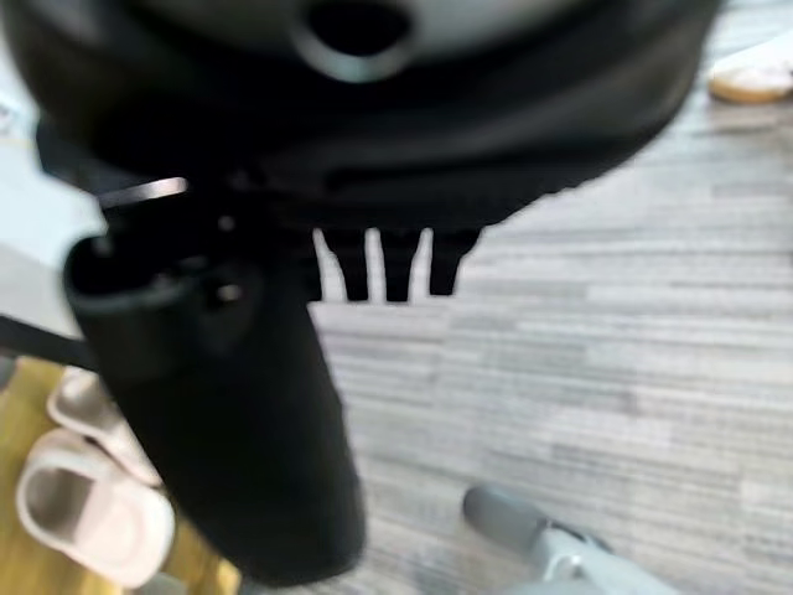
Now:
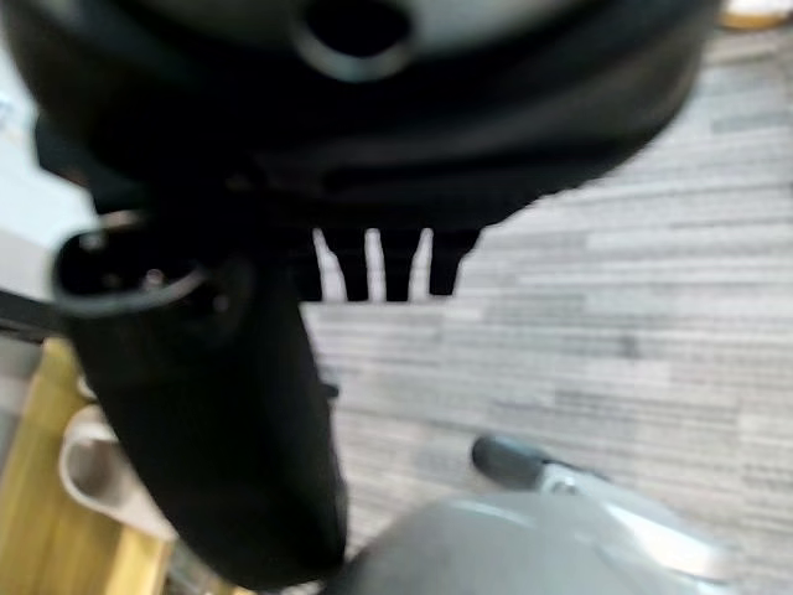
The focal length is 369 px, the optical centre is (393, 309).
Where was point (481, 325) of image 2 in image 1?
[478, 368]
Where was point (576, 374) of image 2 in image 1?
[575, 428]
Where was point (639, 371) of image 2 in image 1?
[639, 429]
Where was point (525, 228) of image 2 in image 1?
[526, 275]
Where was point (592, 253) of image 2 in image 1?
[593, 305]
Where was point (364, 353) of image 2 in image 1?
[356, 389]
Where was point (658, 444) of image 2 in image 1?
[658, 508]
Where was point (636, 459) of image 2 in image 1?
[633, 522]
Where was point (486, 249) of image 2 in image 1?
[487, 292]
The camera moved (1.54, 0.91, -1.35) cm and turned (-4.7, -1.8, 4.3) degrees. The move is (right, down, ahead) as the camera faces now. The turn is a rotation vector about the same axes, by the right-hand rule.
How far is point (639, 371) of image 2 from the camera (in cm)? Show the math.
Match in image 1: (639, 429)
Lens distortion: small
With the camera's turn undone = (639, 429) rotated by (4.7, 1.8, -4.3) degrees = (658, 380)
Disparity in x = 658 - 639 = 19 px
Pixels from centre = 658 - 393 = 265 px
Depth = (focal length × move right - pixels from centre × move ahead) / disparity = (369 × 1.54 - 265 × (-1.35)) / 19 = (568.26 - (-357.75)) / 19 = 926.01 / 19 = 48.7 cm
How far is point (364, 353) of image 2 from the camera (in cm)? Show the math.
Match in image 1: (356, 389)
Lens distortion: small
With the camera's turn undone = (356, 389) rotated by (4.7, 1.8, -4.3) degrees = (373, 360)
Disparity in x = 373 - 364 = 9 px, too small to triangulate
Depth ≈ 67.8 cm
